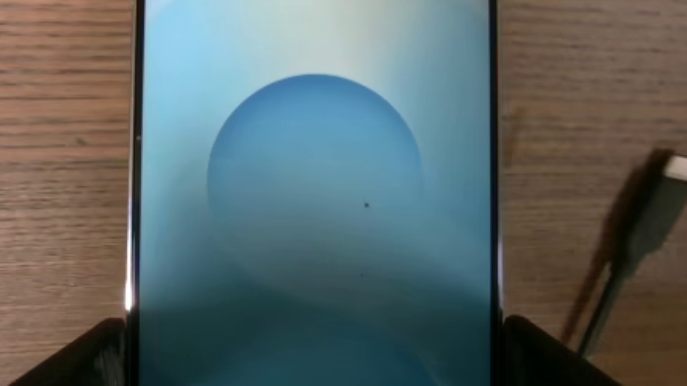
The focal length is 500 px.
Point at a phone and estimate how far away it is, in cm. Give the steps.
Pixel: (315, 318)
Edges: (131, 193), (497, 193)
Apparent size = 497 − 131 = 366 px
Physical size ≈ 6.5 cm
Distance from the camera = focal length × physical size / apparent size = 500 × 6.5 / 366 = 8.9 cm
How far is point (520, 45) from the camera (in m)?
0.122
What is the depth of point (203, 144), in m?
0.087
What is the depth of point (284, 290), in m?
0.089
